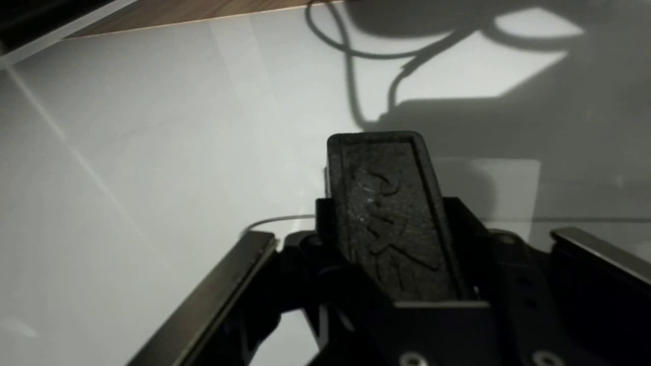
Give me the range from the camera to the dark oblong block seen at (381, 168). Round it. Tell me briefly. Answer: It's roughly 7 in from the lens.
Is the spot at pixel (496, 260) further back in the scene than the spot at pixel (404, 169)? Answer: Nope
Would you say the spot at pixel (356, 183) or the spot at pixel (527, 287) is farther from the camera? Tell me briefly. Answer: The spot at pixel (356, 183) is the farther one.
i need the depth for the spot at pixel (440, 327)
Round it. Tell me briefly. Answer: Its depth is about 4 in.
How far is the dark oblong block seen at (381, 168) located from the spot at pixel (533, 261)? Round it. Tell me briefly. Answer: Straight line: 3 in.
